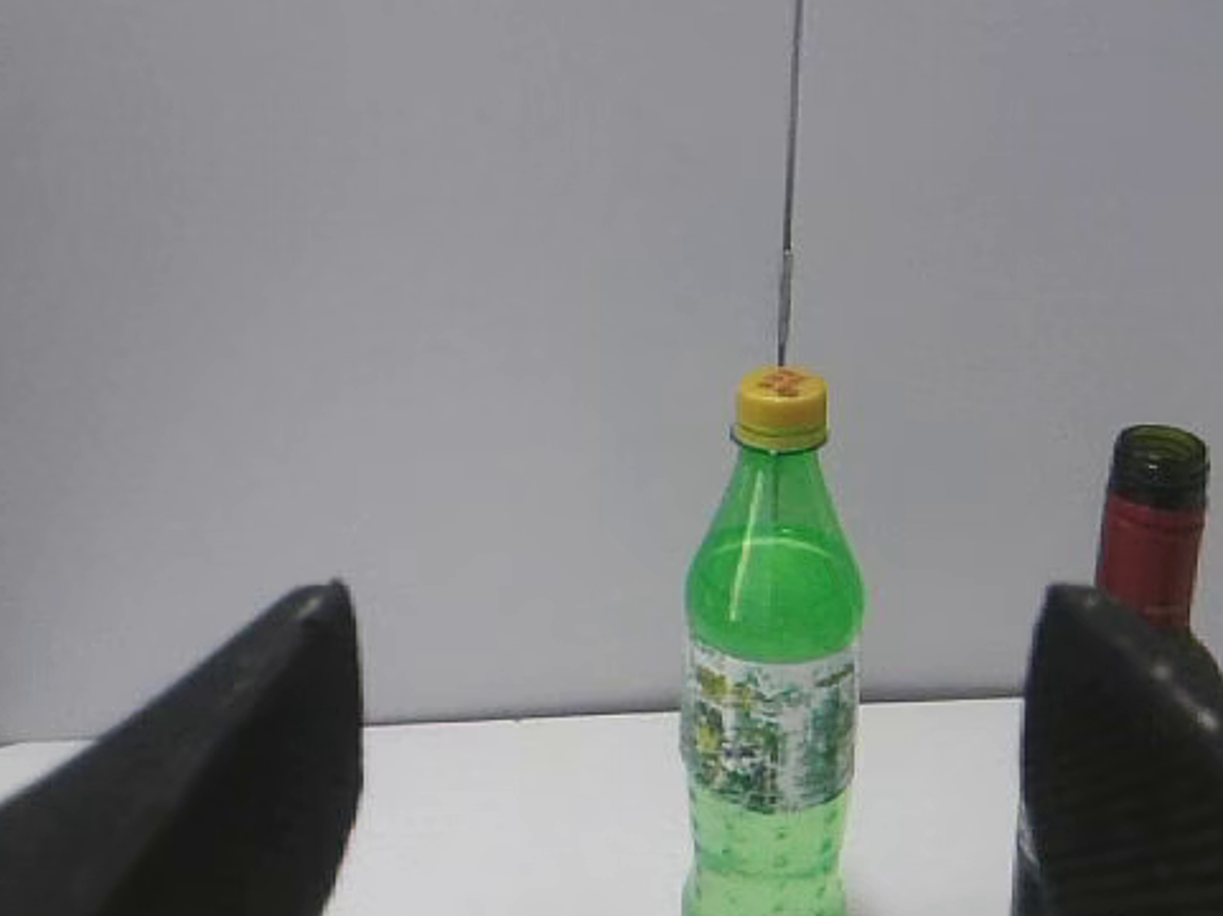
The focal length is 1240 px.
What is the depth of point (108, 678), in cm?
61.1
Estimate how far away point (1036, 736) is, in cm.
11.6
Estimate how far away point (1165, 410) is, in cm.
59.3
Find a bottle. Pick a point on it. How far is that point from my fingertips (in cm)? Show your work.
Where the fingertips would meet: pixel (691, 681), depth ≈ 12.0 cm
Bottle: pixel (776, 591), depth ≈ 41.1 cm
Forward = object depth - fingertip depth = 41.1 - 12.0 = 29.1 cm
Right of the fingertips ≈ 3.3 cm
Down from the fingertips ≈ 4.9 cm
Distance = √(forward² + right² + down²) = √(29.1² + 3.3² + 4.9²) = 29.7 cm
